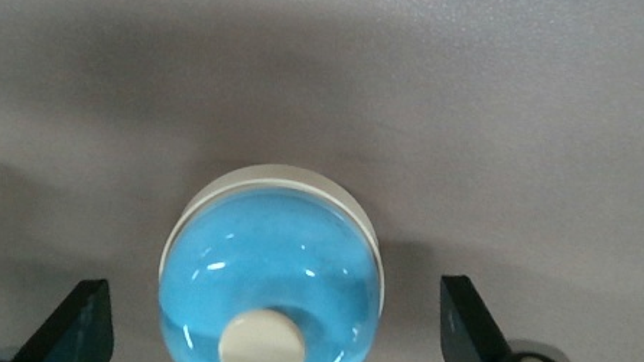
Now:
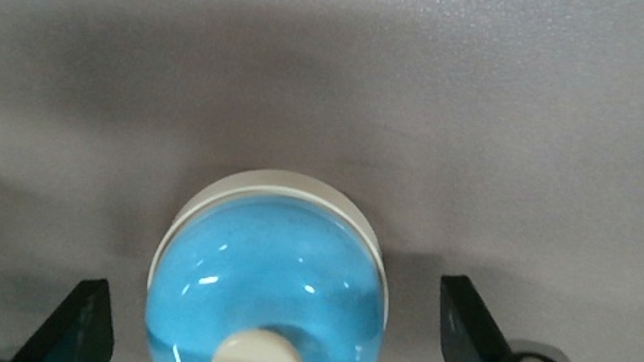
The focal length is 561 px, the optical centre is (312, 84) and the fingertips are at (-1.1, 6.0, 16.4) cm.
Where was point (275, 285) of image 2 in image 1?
[278, 270]
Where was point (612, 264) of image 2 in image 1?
[596, 253]
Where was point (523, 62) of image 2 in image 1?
[510, 64]
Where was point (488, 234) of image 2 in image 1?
[478, 224]
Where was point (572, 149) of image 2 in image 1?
[557, 145]
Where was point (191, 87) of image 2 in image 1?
[199, 86]
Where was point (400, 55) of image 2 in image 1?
[396, 57]
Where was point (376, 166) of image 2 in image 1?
[372, 161]
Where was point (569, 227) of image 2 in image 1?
[554, 218]
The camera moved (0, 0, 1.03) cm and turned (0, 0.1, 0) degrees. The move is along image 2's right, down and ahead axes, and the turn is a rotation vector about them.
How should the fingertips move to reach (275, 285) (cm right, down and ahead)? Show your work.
Match in image 1: (278, 270)
Lens distortion: small
Corrected for the turn = (278, 270) rotated by (0, -0.1, 0) degrees = (277, 270)
Disparity in y = 270 - 285 = -15 px
Pixels from centre = 270 - 84 = 186 px
Depth = (focal length * move down - pixels from centre * move ahead) / disparity = (561 * 0 - 186 * 1.03) / (-15) = (0 - 191.58) / (-15) = -191.58 / (-15) = 12.8 cm
Right of the camera = (x - centre x) * depth / focal length = (275 - 312) * 12.8 / 561 = -0.8 cm
Down from the camera = (y - centre y) * depth / focal length = (285 - 84) * 12.8 / 561 = 4.6 cm
Offset = (right, down, depth) - fingertips = (-0.8, 4.6, 12.8) - (-1.1, 6.0, 16.4) = (0.3, -1.4, -3.6) cm
Is that point where the fingertips would close? maybe
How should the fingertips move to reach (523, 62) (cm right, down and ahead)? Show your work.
Match in image 1: (510, 64)
Lens distortion: small
Corrected for the turn = (510, 64) rotated by (0, -0.1, 0) degrees = (509, 64)
Disparity in x = 509 - 523 = -14 px
Pixels from centre = 509 - 312 = 197 px
Depth = (focal length * move right - pixels from centre * move ahead) / disparity = (561 * 0 - 197 * 1.03) / (-14) = (0 - 202.91) / (-14) = -202.91 / (-14) = 14.5 cm
Right of the camera = (x - centre x) * depth / focal length = (523 - 312) * 14.5 / 561 = 5.5 cm
Down from the camera = (y - centre y) * depth / focal length = (62 - 84) * 14.5 / 561 = -0.6 cm
Offset = (right, down, depth) - fingertips = (5.5, -0.6, 14.5) - (-1.1, 6.0, 16.4) = (6.6, -6.6, -1.9) cm
Is that point where the fingertips would close? no
